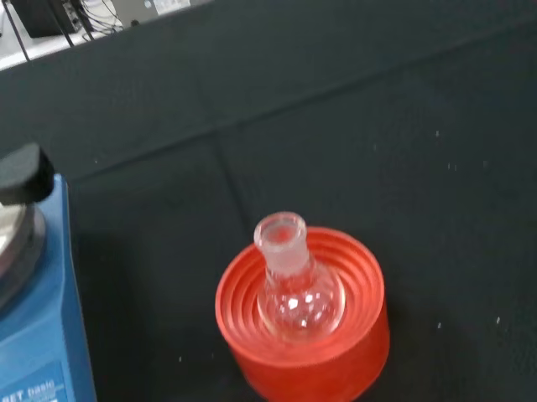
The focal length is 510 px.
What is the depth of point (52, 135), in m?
0.564
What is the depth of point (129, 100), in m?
0.588
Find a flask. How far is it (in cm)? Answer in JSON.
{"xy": [295, 295], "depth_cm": 27.4}
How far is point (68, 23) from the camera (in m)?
2.787
